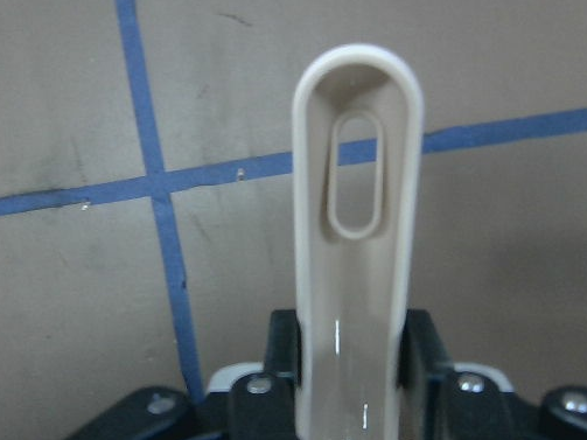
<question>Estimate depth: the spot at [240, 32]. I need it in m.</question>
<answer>0.246 m.</answer>
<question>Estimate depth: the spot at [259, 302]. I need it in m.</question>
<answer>0.253 m.</answer>
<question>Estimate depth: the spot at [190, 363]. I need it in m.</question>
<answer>0.261 m.</answer>
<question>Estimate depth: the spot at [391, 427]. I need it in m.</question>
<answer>0.158 m.</answer>
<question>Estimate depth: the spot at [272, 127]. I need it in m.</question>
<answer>0.245 m.</answer>
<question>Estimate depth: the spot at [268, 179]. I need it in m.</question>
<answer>0.247 m.</answer>
